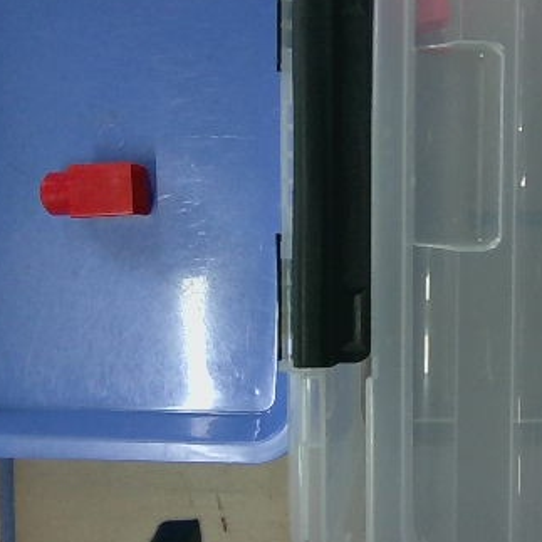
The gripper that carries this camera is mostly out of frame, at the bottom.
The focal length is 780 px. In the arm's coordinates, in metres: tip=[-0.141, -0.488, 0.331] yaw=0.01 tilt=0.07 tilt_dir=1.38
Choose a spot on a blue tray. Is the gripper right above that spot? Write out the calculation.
Blue tray: pixel (52, 34)
Spot straight below the gripper: (396, 322)
Gap right in the picture ≈ -0.212 m
Gap up in the picture ≈ 0.181 m
Picture right, in the arm's axes = (cos(yaw), sin(yaw)) = (cos(0.01), sin(0.01)) = (1.000, 0.010)
Picture up, in the arm's axes = (-sin(yaw), cos(yaw)) = (-0.010, 1.000)
Move = gap right × picture right + gap up × picture up = -0.212 × (1.000, 0.010) + 0.181 × (-0.010, 1.000) = (-0.214, 0.179) m
New position = tip + move = (-0.141, -0.488) + (-0.214, 0.179) = (-0.355, -0.309) m
Length of the move = √((-0.214)² + 0.179²) = 0.279 m
Lined up (within 0.02 m)? 0.279 ≥ 0.02, so no
